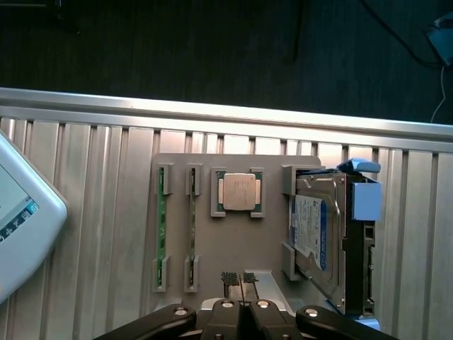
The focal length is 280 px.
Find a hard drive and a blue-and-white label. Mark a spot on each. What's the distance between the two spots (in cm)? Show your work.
Hard drive: pixel (330, 226), depth ≈ 21.9 cm
Blue-and-white label: pixel (307, 210), depth ≈ 27.4 cm
Difference across the image ≈ 0.6 cm
Depth difference = 27.4 − 21.9 = 5.5 cm
Total distance = √(difference across the image² + depth difference²) = √(0.6² + 5.5²) = 5.5 cm
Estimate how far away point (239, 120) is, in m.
0.357
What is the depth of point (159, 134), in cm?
35.6
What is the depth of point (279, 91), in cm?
124.4
